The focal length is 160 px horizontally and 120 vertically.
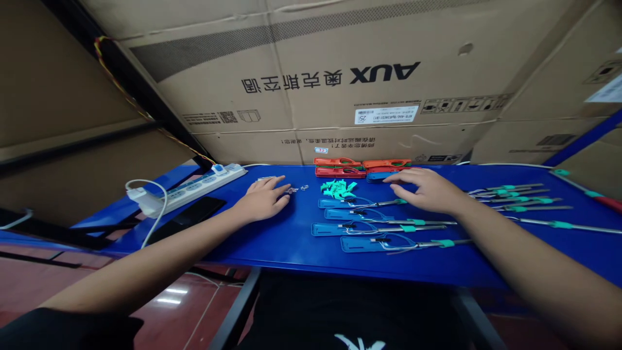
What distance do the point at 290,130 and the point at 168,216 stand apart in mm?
438

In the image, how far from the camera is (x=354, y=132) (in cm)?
44.1

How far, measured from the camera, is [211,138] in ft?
1.703

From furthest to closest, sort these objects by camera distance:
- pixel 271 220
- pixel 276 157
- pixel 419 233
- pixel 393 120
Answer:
1. pixel 276 157
2. pixel 393 120
3. pixel 271 220
4. pixel 419 233

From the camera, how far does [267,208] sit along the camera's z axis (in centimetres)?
31.8

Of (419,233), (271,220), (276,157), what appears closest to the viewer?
(419,233)

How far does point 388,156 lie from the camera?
505 mm

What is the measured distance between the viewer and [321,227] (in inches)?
12.98

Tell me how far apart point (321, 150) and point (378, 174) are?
0.661 ft

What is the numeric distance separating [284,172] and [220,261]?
348 mm

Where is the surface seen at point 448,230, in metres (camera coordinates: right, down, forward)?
(0.257, 0.142, 0.305)

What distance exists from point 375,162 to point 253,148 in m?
0.415

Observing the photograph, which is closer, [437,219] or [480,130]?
[437,219]

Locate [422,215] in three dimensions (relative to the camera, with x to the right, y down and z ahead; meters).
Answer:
(0.229, 0.116, 0.337)

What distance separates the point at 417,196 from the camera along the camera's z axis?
0.273 meters

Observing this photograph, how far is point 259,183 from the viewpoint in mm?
377

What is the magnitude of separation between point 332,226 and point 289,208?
0.399 feet

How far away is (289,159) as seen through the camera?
562 mm

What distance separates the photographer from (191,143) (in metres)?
0.533

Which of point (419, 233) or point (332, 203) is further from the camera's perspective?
point (332, 203)

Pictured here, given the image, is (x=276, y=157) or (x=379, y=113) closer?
(x=379, y=113)

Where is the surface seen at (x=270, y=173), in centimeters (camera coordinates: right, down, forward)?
(-15.9, -0.5, 54.6)

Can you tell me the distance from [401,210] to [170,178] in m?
0.802
